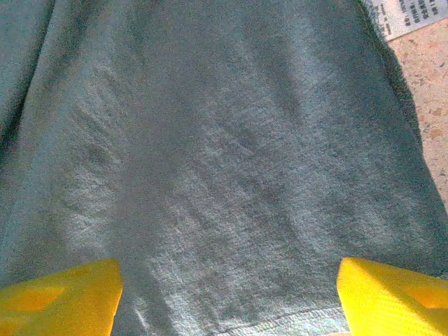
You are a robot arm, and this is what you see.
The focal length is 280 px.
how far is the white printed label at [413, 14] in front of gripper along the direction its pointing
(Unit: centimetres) 5.8 centimetres
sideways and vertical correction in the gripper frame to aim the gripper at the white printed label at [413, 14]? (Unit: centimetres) 7.4 centimetres to the right, 8.0 centimetres up
